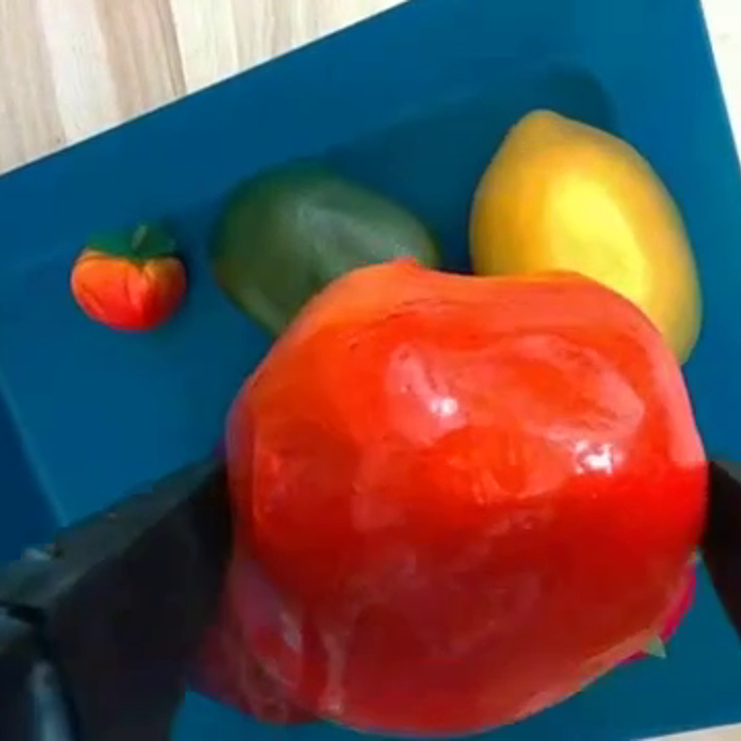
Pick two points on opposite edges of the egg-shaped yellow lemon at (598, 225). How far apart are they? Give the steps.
True size: about 5.8 cm
Opposite edges: (482, 176), (694, 267)
Size in the image = sqrt((694 - 482)^2 + (267 - 176)^2) = 231 px
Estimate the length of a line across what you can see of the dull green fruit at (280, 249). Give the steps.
True size: about 5.4 cm
Opposite edges: (216, 277), (392, 201)
Size in the image = sqrt((392 - 216)^2 + (277 - 201)^2) = 192 px
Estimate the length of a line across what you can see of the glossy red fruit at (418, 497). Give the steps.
True size: about 6.8 cm
Opposite edges: (226, 479), (702, 524)
Size in the image = sqrt((702 - 226)^2 + (524 - 479)^2) = 478 px
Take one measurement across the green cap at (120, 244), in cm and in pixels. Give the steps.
True size: about 2.4 cm
Opposite edges: (89, 248), (171, 238)
Size in the image = sqrt((171 - 89)^2 + (248 - 238)^2) = 83 px
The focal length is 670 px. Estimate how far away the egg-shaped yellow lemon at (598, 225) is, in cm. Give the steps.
Distance = focal length * true size / size in the image = 670 * 5.8 / 231 = 16.8 cm
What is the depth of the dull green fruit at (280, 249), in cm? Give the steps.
Distance = focal length * true size / size in the image = 670 * 5.4 / 192 = 18.8 cm
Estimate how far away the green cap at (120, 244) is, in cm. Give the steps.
Distance = focal length * true size / size in the image = 670 * 2.4 / 83 = 19.4 cm
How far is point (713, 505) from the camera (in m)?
0.10
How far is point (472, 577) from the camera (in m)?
0.09
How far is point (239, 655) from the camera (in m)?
0.10
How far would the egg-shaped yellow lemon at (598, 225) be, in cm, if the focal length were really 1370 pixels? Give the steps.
Distance = focal length * true size / size in the image = 1370 * 5.8 / 231 = 34.4 cm
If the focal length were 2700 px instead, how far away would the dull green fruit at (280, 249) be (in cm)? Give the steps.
Distance = focal length * true size / size in the image = 2700 * 5.4 / 192 = 75.9 cm
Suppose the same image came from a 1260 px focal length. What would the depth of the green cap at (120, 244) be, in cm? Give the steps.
Distance = focal length * true size / size in the image = 1260 * 2.4 / 83 = 36.4 cm
